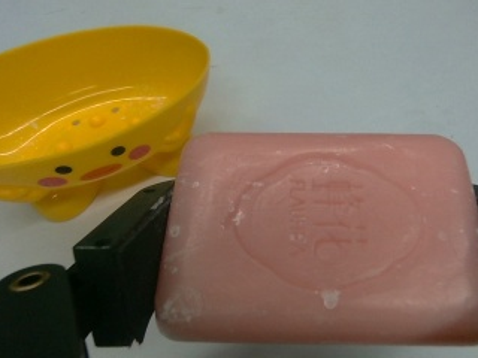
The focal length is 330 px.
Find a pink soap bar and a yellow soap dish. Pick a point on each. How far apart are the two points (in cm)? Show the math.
Pink soap bar: at (327, 236), depth ≈ 7.2 cm
Yellow soap dish: at (78, 112), depth ≈ 17.0 cm
Gap across the image ≈ 12.7 cm
Depth gap = 17.0 − 7.2 = 9.8 cm
Total distance = √(gap across the image² + depth gap²) = √(12.7² + 9.8²) = 16.0 cm
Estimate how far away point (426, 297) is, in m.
0.07
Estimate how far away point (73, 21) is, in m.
0.25
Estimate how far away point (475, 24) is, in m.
0.26
